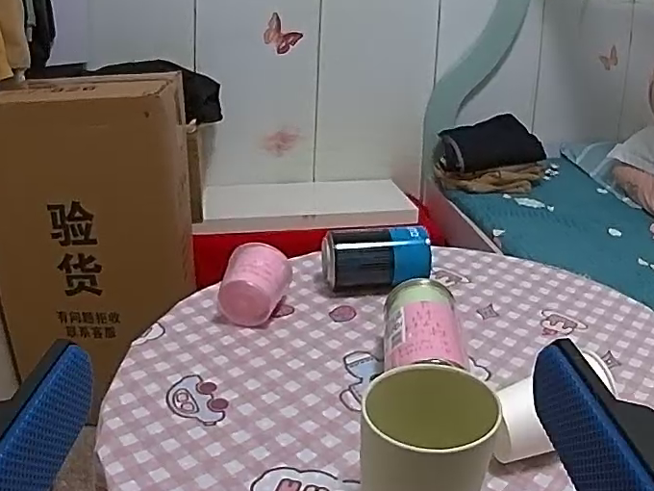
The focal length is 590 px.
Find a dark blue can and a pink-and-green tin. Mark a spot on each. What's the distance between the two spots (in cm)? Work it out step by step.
Dark blue can: at (376, 255), depth ≈ 62.0 cm
Pink-and-green tin: at (423, 325), depth ≈ 45.6 cm
Difference across the image ≈ 4.2 cm
Depth difference = 62.0 − 45.6 = 16.4 cm
Straight-line distance = √(difference across the image² + depth difference²) = √(4.2² + 16.4²) = 16.9 cm
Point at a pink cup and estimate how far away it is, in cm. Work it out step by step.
Pixel: (254, 284)
Edges: (239, 325), (268, 245)
Size in pixels = √((268 − 239)² + (325 − 245)²) = 85 px
Real size ≈ 8.7 cm
Depth = focal length × real size / size in pixels = 590 × 8.7 / 85 = 60.4 cm
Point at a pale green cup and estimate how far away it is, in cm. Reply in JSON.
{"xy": [423, 456], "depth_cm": 27.2}
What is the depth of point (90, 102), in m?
1.10
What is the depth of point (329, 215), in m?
1.70
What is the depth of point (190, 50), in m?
1.80
